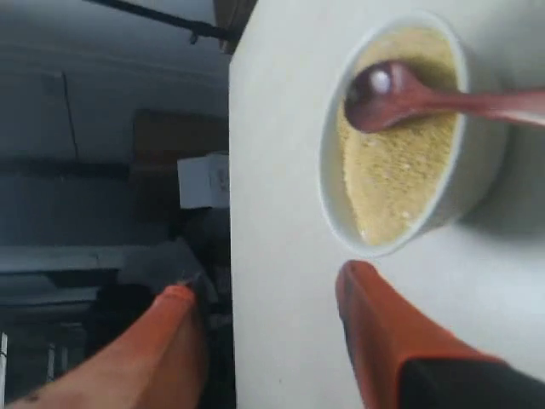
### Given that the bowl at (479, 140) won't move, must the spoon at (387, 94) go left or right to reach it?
right

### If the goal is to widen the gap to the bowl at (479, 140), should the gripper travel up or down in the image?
down

